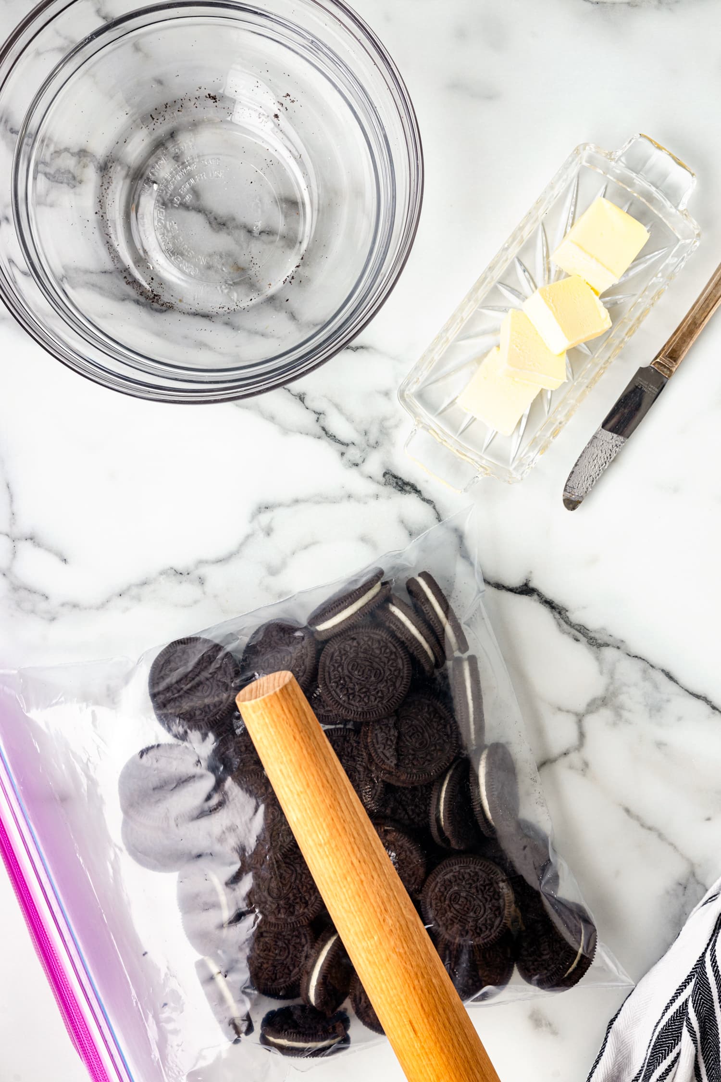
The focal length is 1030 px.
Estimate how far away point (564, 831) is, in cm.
51.1
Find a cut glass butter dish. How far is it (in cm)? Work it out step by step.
Position in the image: (517, 282)
Endpoints: (429, 470), (666, 152)
Apparent size = √((666 − 429)² + (470 − 152)²) = 397 px
Physical size ≈ 19.0 cm
Distance = focal length × physical size / apparent size = 1030 × 19.0 / 397 = 49.3 cm
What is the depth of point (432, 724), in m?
0.451
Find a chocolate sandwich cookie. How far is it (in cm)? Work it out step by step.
Position in the image: (193, 686)
Endpoints: (184, 738), (200, 637)
Apparent size = √((200 − 184)² + (738 − 637)²) = 102 px
Physical size ≈ 4.5 cm
Distance = focal length × physical size / apparent size = 1030 × 4.5 / 102 = 45.4 cm
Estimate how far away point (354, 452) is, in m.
0.512
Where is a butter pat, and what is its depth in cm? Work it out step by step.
Position in the image: (601, 245)
Endpoints: (566, 273), (630, 217)
Apparent size = √((630 − 566)² + (273 − 217)²) = 85 px
Physical size ≈ 3.9 cm
Distance = focal length × physical size / apparent size = 1030 × 3.9 / 85 = 47.3 cm
